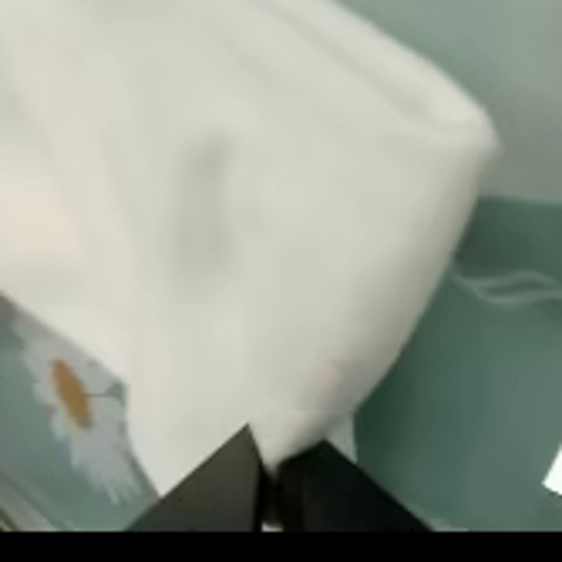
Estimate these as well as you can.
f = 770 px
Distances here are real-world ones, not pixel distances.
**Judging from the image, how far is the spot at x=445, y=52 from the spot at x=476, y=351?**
0.067 m

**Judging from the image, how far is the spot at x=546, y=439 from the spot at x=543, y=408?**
0.007 m

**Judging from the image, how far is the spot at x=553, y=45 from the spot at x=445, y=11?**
0.024 m

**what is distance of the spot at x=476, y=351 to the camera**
0.177 m

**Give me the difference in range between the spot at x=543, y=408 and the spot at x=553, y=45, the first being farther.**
0.030 m

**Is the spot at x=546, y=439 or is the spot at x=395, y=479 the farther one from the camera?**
the spot at x=395, y=479

